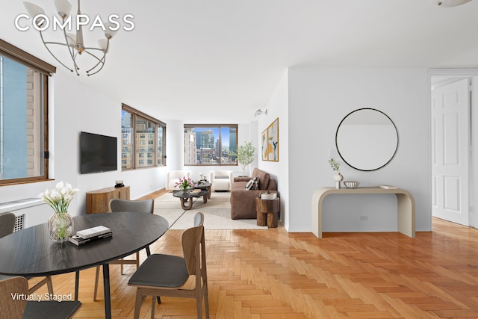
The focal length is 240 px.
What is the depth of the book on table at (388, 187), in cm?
357.4
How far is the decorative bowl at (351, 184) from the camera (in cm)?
359.2
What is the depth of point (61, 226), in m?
1.477
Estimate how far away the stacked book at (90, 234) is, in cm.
148.8
